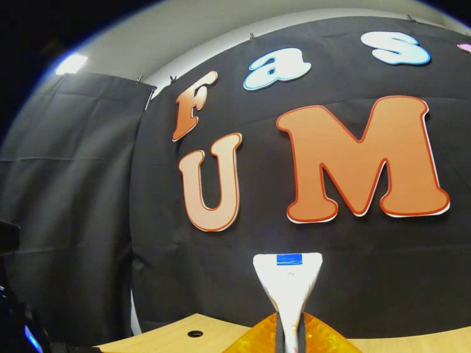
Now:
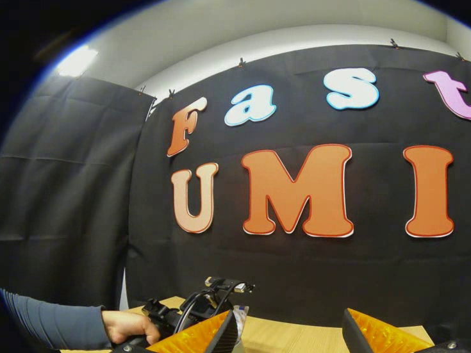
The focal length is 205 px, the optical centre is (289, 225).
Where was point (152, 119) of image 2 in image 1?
[152, 106]
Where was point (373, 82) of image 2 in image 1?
[416, 44]
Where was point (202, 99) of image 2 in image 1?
[212, 73]
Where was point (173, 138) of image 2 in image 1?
[178, 119]
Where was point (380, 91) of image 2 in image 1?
[427, 51]
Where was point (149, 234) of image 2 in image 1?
[156, 239]
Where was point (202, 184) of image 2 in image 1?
[221, 164]
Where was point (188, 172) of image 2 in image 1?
[201, 153]
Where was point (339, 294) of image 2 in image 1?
[428, 293]
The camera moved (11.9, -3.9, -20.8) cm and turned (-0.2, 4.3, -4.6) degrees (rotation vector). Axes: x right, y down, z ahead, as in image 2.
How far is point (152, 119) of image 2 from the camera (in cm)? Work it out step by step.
Match in image 1: (152, 106)
Lens distortion: too large to triangulate
Depth by eye ≈ 86.4 cm
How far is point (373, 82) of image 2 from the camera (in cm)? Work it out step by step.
Match in image 1: (416, 44)
Lens distortion: too large to triangulate
Depth by eye ≈ 47.3 cm
